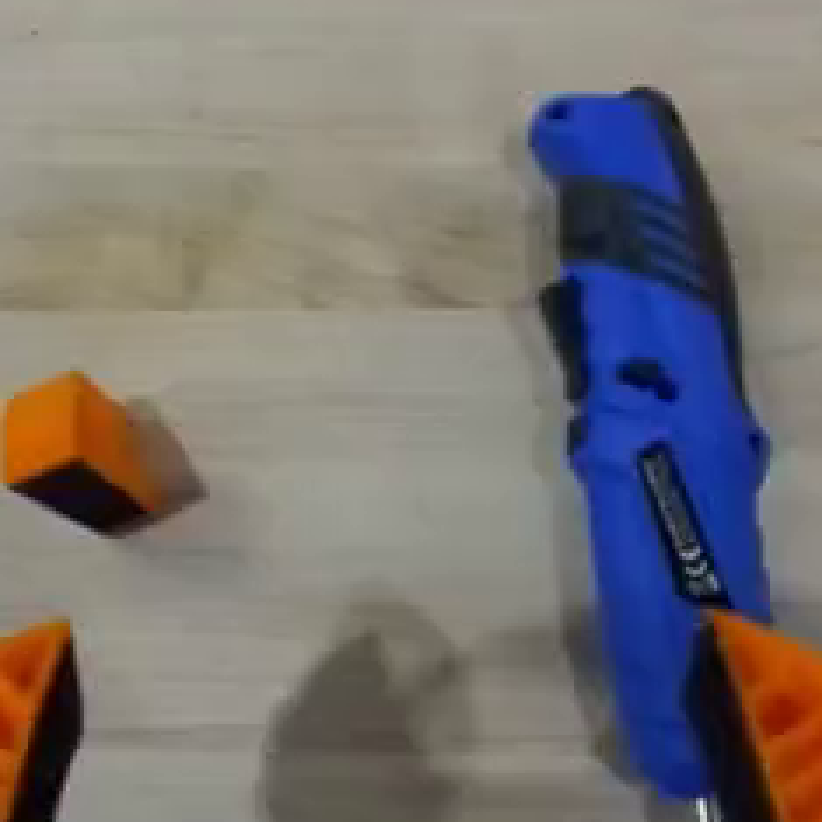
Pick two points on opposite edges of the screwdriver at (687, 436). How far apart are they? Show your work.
True span ≈ 5.2 cm
Edge pixels: (570, 457), (756, 424)
Span in pixels = √((756 - 570)² + (457 - 424)²) = 189 px
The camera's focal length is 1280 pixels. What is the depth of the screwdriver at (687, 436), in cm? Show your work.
Depth = focal length × true span / span in pixels = 1280 × 5.2 / 189 = 35.2 cm
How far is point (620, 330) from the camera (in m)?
0.36
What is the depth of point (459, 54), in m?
0.41
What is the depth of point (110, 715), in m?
0.39
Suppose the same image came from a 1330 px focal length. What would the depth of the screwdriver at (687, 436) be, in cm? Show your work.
Depth = focal length × true span / span in pixels = 1330 × 5.2 / 189 = 36.6 cm
